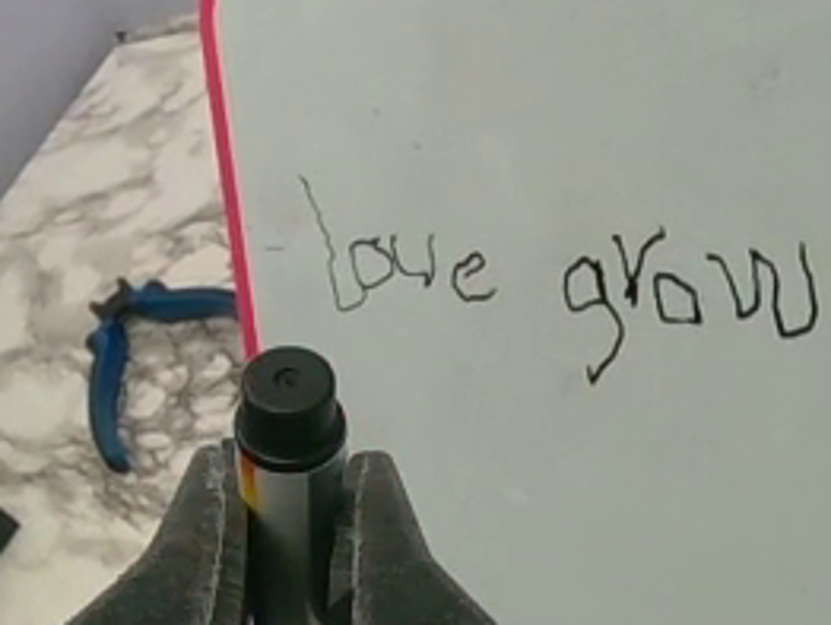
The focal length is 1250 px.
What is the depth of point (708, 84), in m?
0.31
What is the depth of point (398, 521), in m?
0.11
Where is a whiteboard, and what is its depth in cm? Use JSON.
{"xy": [775, 207], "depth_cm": 30.4}
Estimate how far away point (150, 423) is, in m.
0.67
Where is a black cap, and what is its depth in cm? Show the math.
Location: (287, 420)
Opposite edges: (290, 347), (290, 467)
Size in the image = 467 - 347 = 120 px
Actual size ≈ 1.1 cm
Distance = focal length * actual size / size in the image = 1250 * 1.1 / 120 = 11.5 cm
